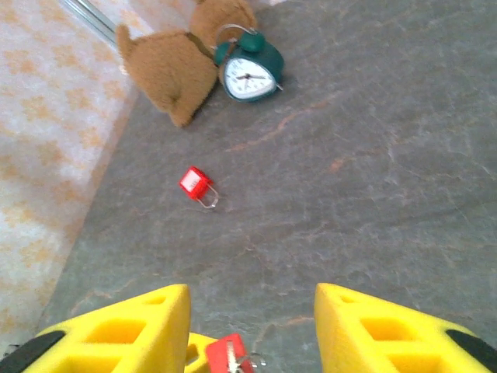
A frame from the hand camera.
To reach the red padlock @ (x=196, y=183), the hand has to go left.
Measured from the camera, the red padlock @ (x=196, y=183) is 46.0 centimetres away.
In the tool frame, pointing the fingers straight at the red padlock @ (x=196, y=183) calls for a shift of 8.4 centimetres to the left and 12.7 centimetres down.
